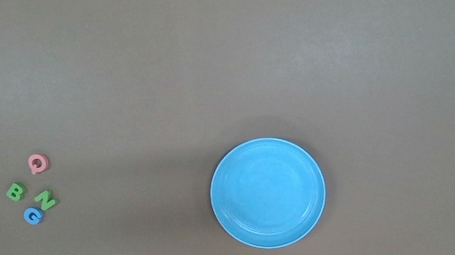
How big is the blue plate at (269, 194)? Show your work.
Physical size ≈ 20.0 cm
Edges: (209, 193), (325, 193)
Apparent size = 325 - 209 = 116 px
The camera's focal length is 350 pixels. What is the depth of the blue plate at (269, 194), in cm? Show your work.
Depth = focal length × physical size / apparent size = 350 × 20.0 / 116 = 60.3 cm
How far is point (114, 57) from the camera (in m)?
0.589
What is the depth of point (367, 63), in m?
0.571
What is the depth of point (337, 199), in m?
0.623
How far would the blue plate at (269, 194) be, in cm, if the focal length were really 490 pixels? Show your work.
Depth = focal length × physical size / apparent size = 490 × 20.0 / 116 = 84.5 cm
